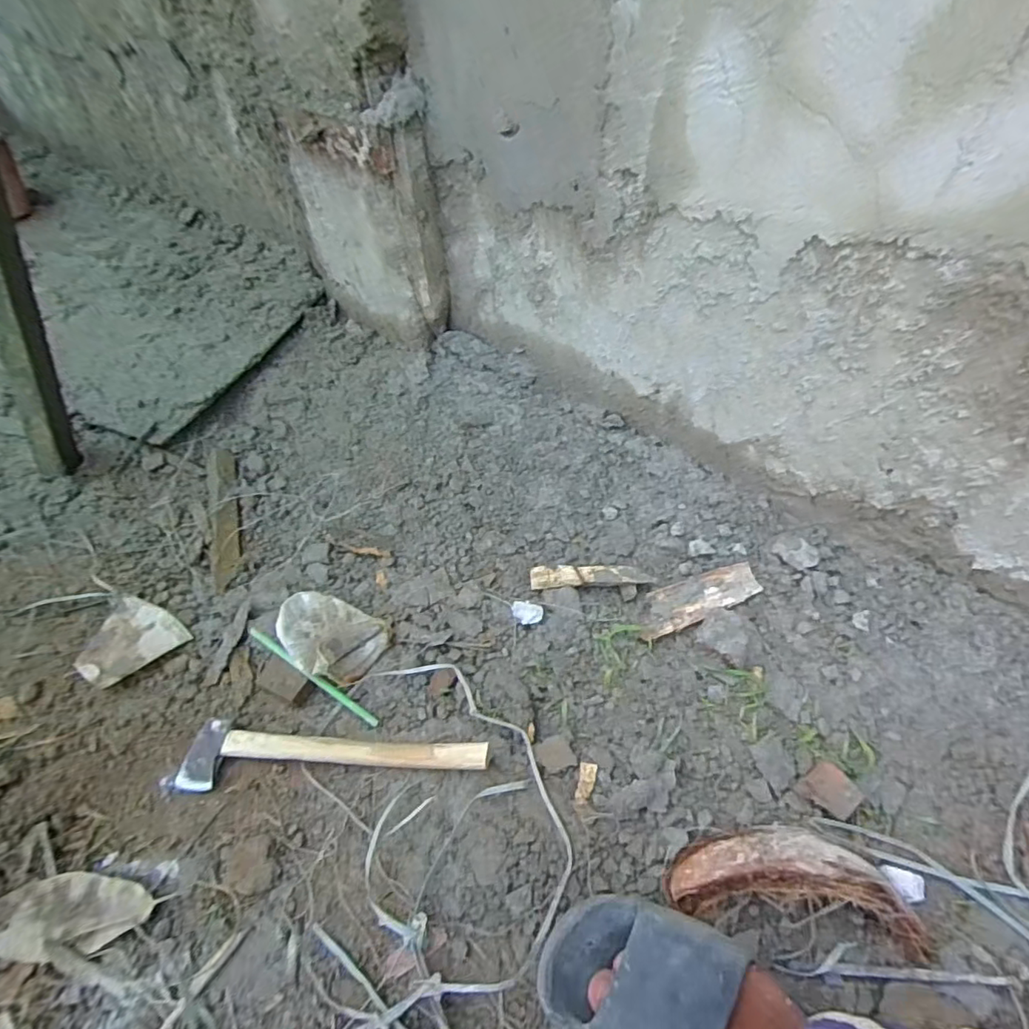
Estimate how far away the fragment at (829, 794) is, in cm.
57.9
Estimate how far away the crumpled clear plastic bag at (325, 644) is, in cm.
72.9
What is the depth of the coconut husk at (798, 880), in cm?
50.9
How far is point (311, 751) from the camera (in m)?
0.59
